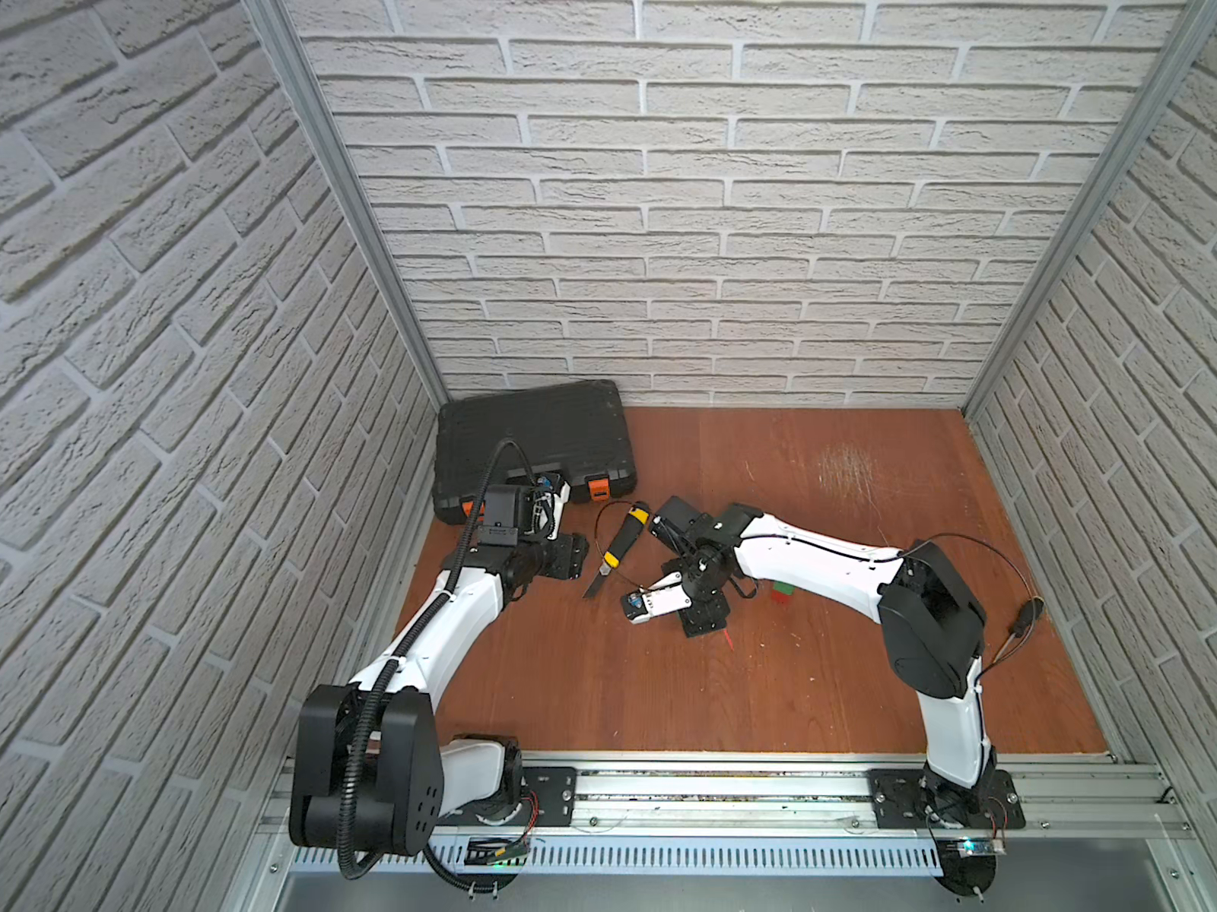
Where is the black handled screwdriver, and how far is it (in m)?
(1034, 606), 0.910 m
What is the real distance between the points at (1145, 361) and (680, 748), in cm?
87.7
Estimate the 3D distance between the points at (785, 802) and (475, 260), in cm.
101.3
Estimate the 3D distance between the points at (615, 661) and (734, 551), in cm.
37.1
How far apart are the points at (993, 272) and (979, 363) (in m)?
0.22
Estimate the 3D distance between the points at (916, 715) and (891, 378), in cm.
69.2
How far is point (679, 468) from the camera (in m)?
1.12
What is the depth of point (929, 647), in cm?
49.6
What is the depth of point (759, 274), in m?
1.03
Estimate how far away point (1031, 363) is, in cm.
106.4
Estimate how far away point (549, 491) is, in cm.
79.6
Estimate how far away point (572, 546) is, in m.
0.79
